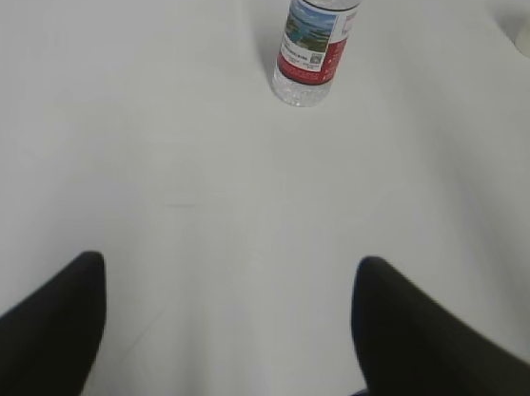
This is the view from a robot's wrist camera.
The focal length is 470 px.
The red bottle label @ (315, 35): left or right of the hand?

right

